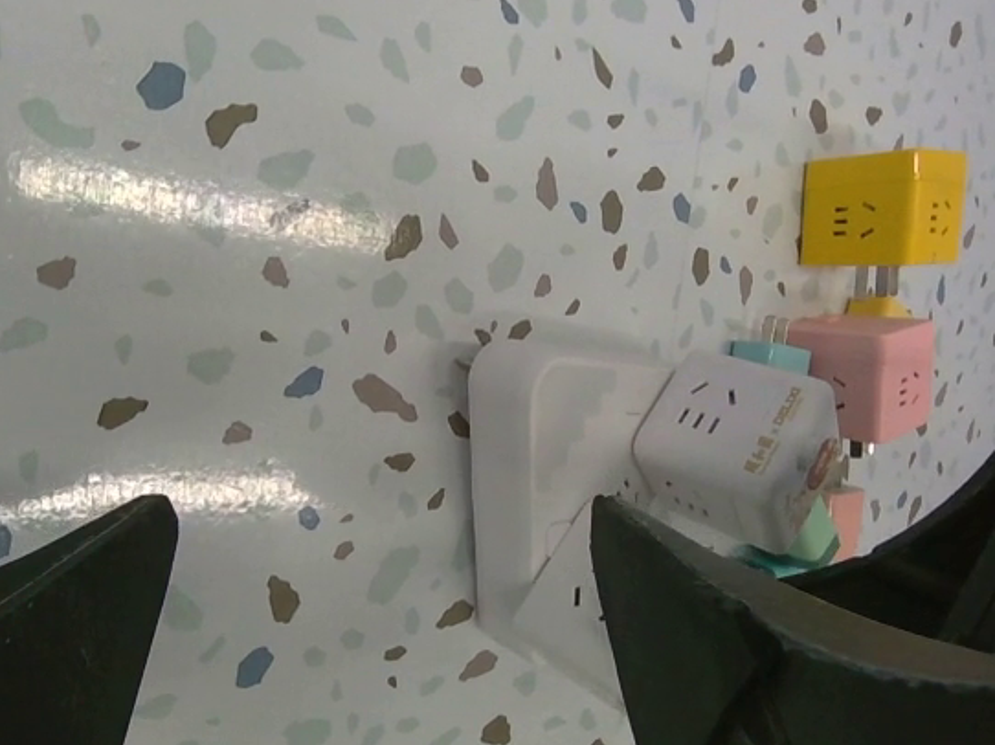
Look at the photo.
gripper lateral delta to the yellow cube: 25.0 cm right
the yellow cube depth along approach from the fingertips: 23.2 cm
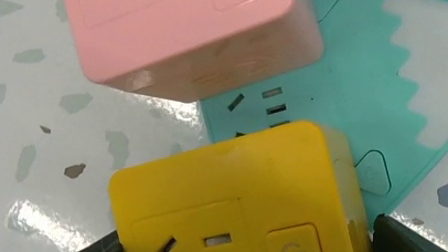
gripper lateral delta to the teal socket strip near (x=426, y=91): 5.5 cm right
the teal socket strip near (x=426, y=91) depth along approach from the fingertips: 3.5 cm
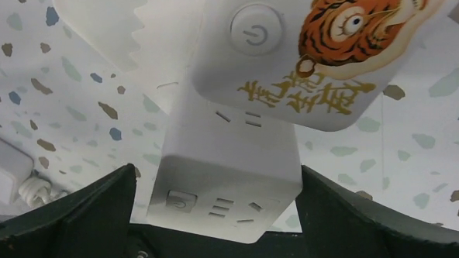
gripper lateral delta to the tiger-printed white cube plug: 2.5 cm right
